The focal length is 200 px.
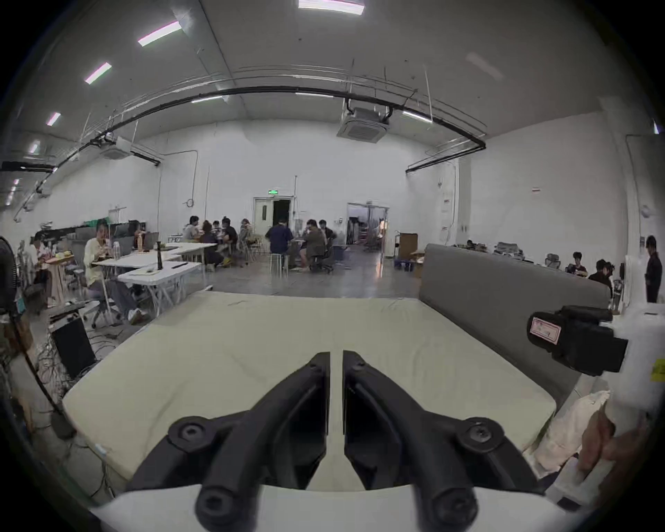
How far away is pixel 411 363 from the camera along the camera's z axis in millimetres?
783

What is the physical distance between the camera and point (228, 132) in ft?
19.112

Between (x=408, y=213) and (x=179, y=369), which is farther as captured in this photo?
(x=408, y=213)

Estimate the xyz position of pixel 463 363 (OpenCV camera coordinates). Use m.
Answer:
(0.631, 0.470, 0.742)

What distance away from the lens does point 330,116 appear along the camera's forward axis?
19.241 feet

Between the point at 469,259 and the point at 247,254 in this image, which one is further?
the point at 247,254

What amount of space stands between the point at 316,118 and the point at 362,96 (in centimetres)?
413.0

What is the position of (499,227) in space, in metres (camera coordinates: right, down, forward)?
(5.870, -1.364, 5.224)

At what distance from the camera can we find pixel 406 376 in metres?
0.697

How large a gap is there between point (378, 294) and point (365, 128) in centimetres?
344.8

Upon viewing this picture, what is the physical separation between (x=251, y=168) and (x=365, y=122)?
4.816 metres

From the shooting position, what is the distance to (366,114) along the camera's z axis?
3.190 meters

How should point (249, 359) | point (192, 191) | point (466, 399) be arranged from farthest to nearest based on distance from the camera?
1. point (192, 191)
2. point (249, 359)
3. point (466, 399)

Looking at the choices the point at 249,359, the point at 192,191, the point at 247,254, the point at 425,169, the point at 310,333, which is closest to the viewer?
the point at 249,359

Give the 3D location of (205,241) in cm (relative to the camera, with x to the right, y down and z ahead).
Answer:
(-269.8, -53.7, 361.6)

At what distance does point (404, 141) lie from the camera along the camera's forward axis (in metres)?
6.906

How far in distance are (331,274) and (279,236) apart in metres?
1.492

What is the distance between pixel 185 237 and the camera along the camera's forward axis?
153.20 inches

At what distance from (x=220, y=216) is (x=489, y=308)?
7879 mm

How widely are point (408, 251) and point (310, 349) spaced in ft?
17.877

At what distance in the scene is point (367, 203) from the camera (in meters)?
7.302

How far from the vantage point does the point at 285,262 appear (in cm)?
445.9

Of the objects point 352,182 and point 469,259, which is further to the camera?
point 352,182
